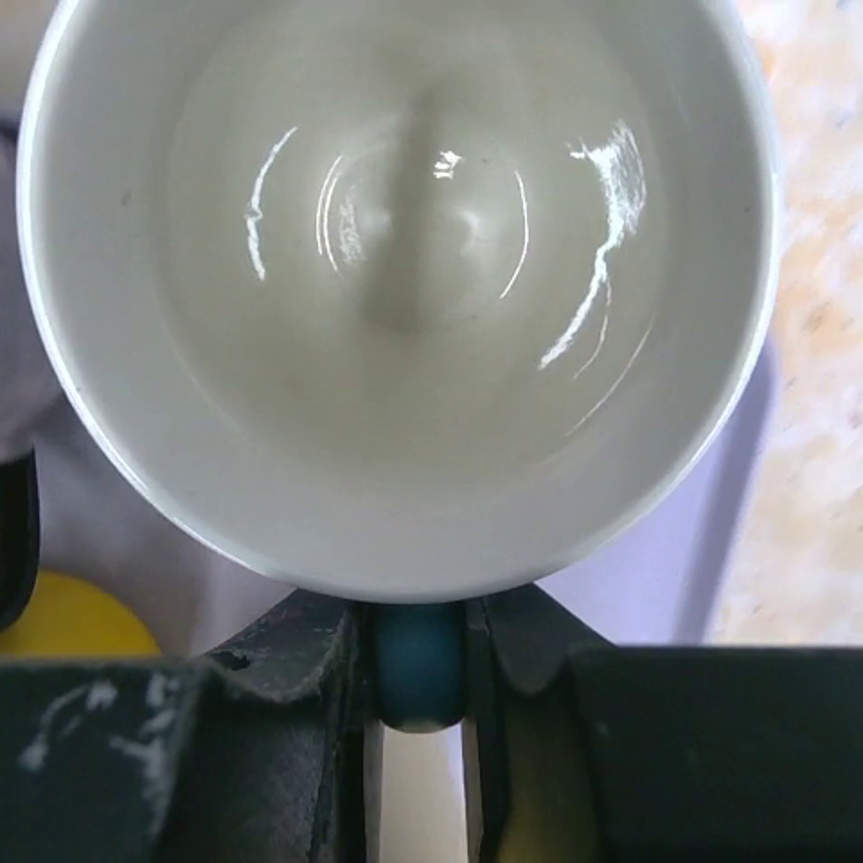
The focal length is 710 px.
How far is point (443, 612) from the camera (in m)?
0.099
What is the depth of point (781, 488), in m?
0.243
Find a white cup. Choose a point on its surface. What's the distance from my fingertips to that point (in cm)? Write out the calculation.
Where the fingertips would meet: pixel (429, 533), depth ≈ 14.9 cm
White cup: pixel (401, 279), depth ≈ 12.3 cm
Forward = object depth - fingertip depth = 12.3 - 14.9 = -2.6 cm
Right of the fingertips ≈ -0.4 cm
Down from the fingertips ≈ -4.8 cm
Straight-line distance = √(forward² + right² + down²) = √((-2.6)² + (-0.4)² + (-4.8)²) = 5.5 cm
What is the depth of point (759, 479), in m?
0.241
